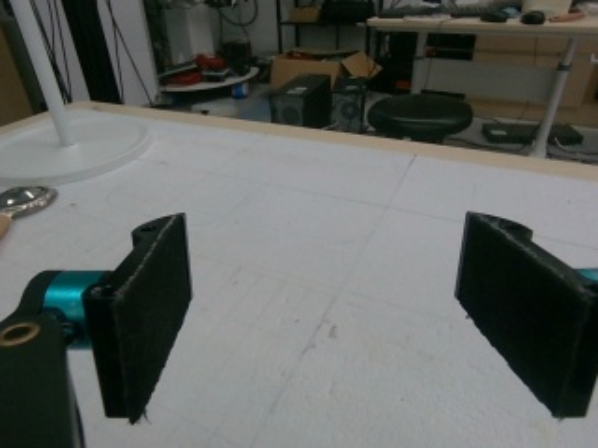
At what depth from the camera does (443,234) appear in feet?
1.138

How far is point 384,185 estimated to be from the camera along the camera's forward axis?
42.2cm

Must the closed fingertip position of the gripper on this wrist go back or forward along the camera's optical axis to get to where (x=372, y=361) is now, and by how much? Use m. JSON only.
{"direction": "forward", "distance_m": 0.127}

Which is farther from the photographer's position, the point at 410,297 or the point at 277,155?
the point at 277,155

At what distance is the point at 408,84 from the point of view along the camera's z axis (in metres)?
2.885

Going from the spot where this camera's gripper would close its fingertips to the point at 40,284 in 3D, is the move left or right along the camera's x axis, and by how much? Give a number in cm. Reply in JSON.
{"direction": "left", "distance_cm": 5.3}

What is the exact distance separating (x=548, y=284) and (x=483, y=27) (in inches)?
61.27

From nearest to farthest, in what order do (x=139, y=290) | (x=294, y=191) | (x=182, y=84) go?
(x=139, y=290) < (x=294, y=191) < (x=182, y=84)

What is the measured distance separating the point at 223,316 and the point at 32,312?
8.17 inches

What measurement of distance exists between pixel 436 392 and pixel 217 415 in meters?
0.118

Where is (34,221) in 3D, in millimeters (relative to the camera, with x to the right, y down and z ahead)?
(-257, -3, 382)

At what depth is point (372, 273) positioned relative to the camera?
30.6 cm

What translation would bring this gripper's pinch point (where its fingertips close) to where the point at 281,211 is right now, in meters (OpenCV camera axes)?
(-0.021, -0.018, 0.272)

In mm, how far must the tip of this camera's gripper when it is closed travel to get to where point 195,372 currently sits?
160

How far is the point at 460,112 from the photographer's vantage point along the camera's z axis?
123.1cm

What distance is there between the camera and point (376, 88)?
2965 mm

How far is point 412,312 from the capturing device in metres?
0.273

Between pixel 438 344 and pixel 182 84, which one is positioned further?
pixel 182 84

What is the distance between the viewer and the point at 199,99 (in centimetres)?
309.1

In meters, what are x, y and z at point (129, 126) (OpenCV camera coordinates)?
(-0.243, -0.141, 0.573)

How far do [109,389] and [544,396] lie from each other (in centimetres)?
7.7

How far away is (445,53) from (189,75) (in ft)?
6.059

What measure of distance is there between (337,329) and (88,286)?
21.0cm

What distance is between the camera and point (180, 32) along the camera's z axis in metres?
3.123

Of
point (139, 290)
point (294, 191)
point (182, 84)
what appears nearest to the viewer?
point (139, 290)

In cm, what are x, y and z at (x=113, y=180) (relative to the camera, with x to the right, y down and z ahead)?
(-21.2, -5.0, 45.3)
